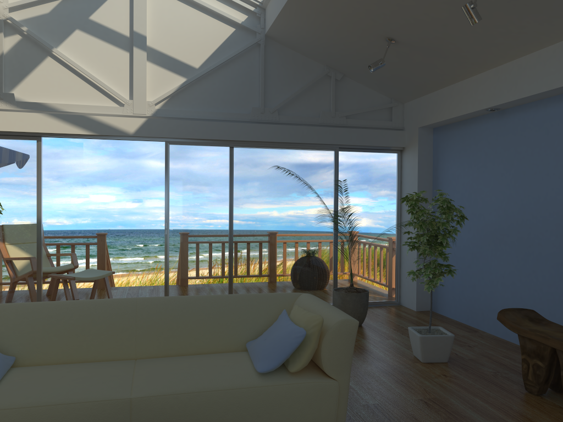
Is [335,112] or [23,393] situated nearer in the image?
[23,393]

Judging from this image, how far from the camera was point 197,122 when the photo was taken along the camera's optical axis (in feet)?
17.9

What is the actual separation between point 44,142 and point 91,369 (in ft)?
31.4

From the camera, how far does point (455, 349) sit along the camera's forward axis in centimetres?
433

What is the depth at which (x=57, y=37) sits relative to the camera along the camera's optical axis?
518 cm

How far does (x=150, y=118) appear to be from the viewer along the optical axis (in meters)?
5.33

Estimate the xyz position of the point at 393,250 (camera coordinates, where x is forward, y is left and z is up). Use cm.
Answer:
(623, -144, -50)

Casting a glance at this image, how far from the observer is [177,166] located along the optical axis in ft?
18.0

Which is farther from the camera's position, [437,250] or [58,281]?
[58,281]

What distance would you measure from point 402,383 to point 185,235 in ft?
9.75

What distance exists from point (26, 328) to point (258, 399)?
1.46m

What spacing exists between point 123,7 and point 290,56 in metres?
1.93

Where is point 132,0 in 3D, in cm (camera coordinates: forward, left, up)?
(536, 164, 232)

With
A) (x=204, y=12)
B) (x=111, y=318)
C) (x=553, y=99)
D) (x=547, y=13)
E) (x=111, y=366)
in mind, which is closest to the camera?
(x=111, y=366)

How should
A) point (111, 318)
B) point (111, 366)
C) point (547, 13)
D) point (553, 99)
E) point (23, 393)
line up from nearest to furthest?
point (23, 393) < point (111, 366) < point (111, 318) < point (547, 13) < point (553, 99)

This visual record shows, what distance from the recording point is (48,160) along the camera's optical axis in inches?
431

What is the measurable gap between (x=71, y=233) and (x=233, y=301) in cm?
914

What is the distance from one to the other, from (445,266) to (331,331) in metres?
1.66

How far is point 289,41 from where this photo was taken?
5618 millimetres

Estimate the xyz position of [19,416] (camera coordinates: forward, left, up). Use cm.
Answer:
(225, 121, -95)

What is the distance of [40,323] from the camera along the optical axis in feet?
9.53

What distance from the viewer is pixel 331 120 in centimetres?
590

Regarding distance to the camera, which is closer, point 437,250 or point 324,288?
point 437,250
